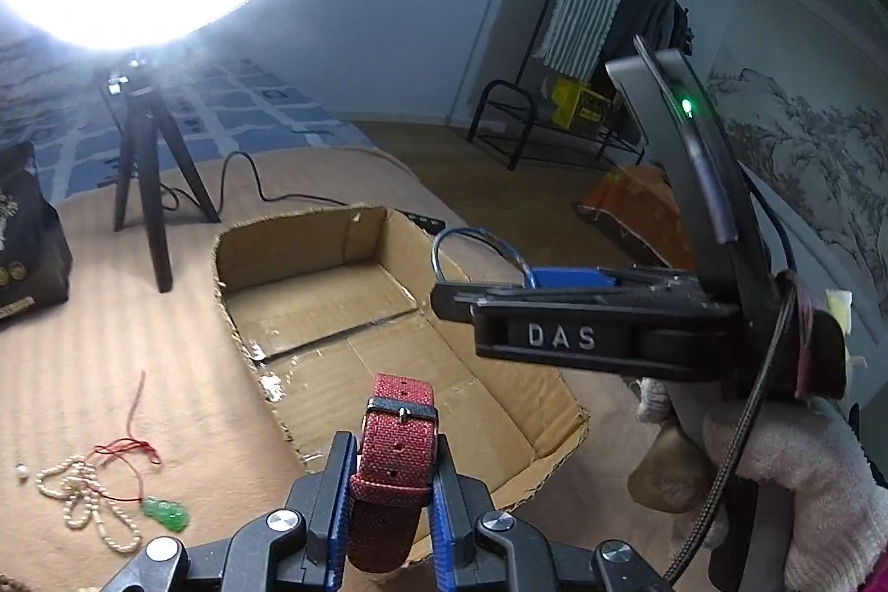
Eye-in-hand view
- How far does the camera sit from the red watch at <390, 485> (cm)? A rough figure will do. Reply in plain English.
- From the viewpoint of this photo, the red watch at <390, 485> is 10 centimeters away.
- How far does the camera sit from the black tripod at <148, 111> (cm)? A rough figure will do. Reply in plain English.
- From the viewpoint of this photo, the black tripod at <148, 111> is 24 centimeters away.
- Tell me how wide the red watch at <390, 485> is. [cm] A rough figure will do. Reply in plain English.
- Edge to edge, the red watch at <390, 485> spans 2 centimeters.
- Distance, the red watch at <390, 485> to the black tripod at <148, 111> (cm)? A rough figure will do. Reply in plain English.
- The black tripod at <148, 111> lies at a distance from the red watch at <390, 485> of about 33 centimeters.
